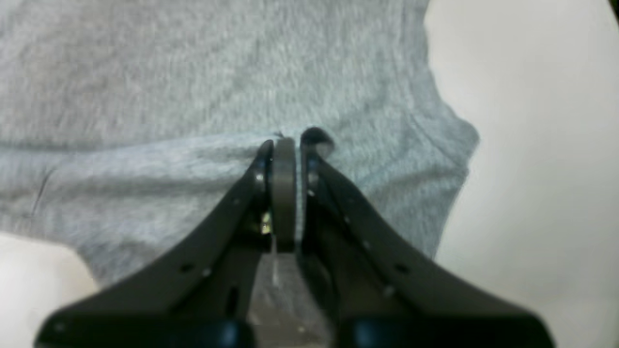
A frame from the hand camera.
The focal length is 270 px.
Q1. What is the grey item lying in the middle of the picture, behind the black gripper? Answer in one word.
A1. Cloth

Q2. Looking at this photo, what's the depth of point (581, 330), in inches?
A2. Approximately 7.1 in.

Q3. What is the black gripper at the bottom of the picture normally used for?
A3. It is used to grasp and move objects.

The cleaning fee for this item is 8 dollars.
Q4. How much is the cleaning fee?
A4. The cleaning fee is 8 dollars.

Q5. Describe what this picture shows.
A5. A black gripper is closed over a crumpled grey cloth lying on a pale surface.

